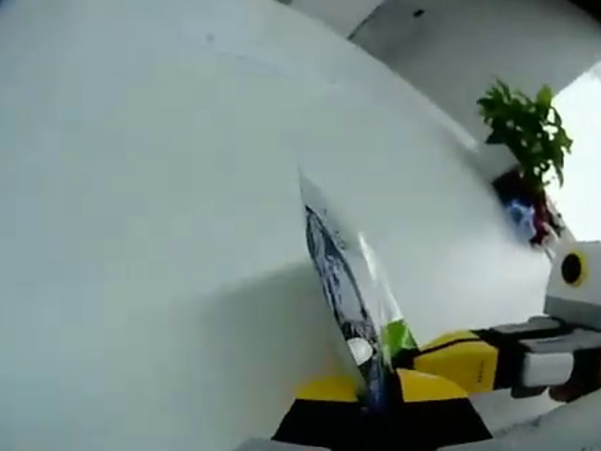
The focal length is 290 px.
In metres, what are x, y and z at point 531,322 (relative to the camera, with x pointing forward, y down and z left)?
(0.158, 0.073, -0.171)

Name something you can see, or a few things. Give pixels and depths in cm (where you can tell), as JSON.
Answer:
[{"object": "potted plant", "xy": [525, 136], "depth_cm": 58.4}, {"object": "sachet", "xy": [347, 300]}]

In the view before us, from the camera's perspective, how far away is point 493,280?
30.8 cm

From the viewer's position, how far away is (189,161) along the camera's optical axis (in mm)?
159

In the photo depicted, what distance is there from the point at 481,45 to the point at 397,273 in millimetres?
2718

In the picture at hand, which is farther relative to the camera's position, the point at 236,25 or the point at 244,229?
the point at 236,25

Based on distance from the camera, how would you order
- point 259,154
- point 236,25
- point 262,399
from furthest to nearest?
1. point 236,25
2. point 259,154
3. point 262,399

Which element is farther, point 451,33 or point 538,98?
point 451,33

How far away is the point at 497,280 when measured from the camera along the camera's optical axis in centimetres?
31.5

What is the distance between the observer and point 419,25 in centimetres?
223.7

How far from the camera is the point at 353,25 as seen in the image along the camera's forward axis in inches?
88.48

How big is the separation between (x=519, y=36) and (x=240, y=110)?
107.82 inches

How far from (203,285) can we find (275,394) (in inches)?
2.14

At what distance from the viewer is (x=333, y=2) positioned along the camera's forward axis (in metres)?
1.955

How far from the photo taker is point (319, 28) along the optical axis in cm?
72.1

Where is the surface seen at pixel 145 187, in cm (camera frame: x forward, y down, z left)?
(13.3, -2.0, 8.1)

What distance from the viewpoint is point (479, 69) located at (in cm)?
188.1

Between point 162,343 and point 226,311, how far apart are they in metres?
0.033
